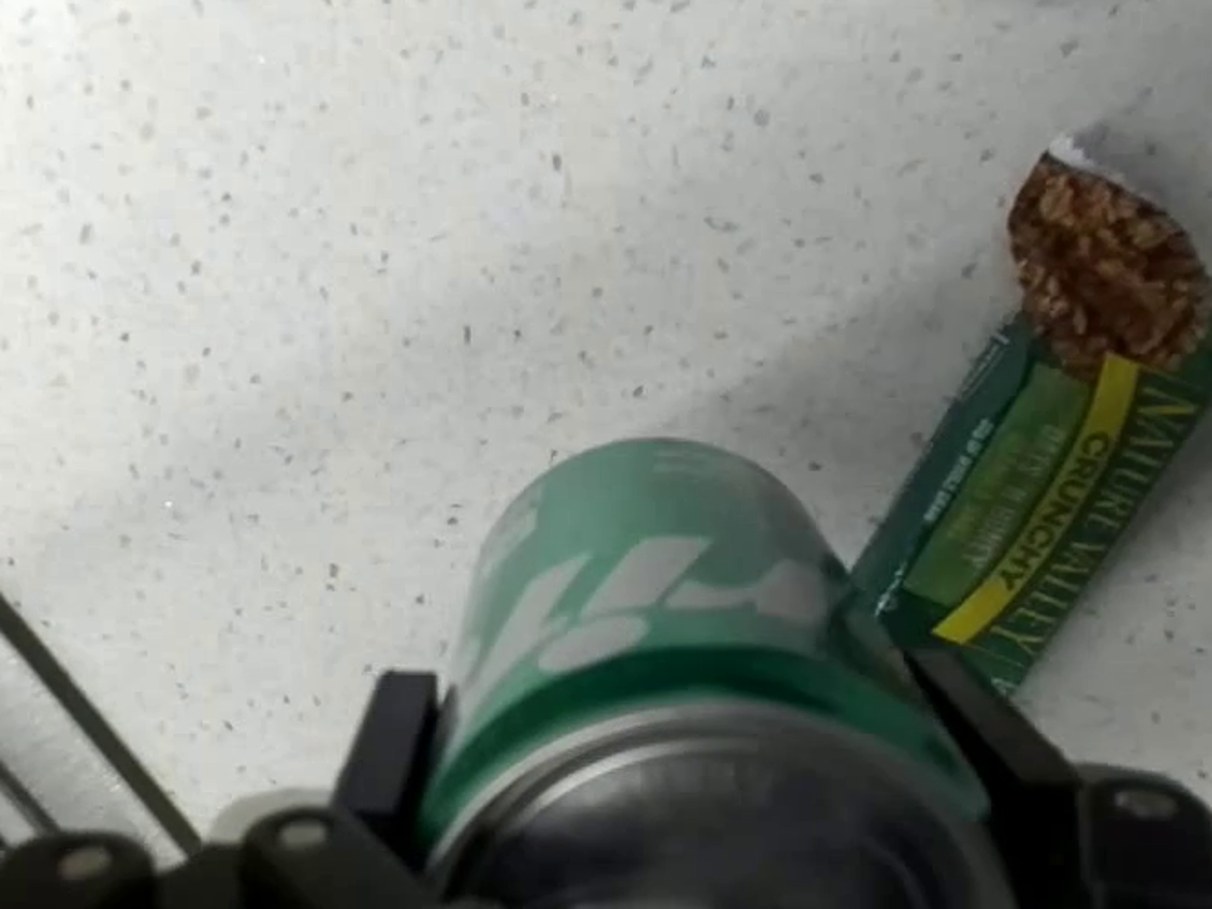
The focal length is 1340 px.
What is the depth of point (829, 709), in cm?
13.1
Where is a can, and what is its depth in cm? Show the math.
Pixel: (703, 796)
Opposite edges: (443, 740), (941, 726)
Size in the image = √((941 − 443)² + (740 − 726)²) = 498 px
Actual size ≈ 4.9 cm
Depth = focal length × actual size ÷ size in the image = 1340 × 4.9 ÷ 498 = 13.2 cm
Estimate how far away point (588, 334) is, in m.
0.29
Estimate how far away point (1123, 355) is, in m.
0.26
